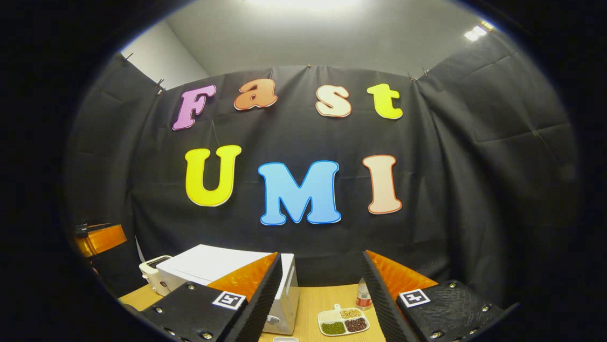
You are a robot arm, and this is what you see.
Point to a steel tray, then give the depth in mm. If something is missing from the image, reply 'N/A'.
N/A
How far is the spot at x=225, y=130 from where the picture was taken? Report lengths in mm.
771 mm.
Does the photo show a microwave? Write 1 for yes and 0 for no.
1
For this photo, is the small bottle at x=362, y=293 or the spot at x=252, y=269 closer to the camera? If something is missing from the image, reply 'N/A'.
The spot at x=252, y=269.
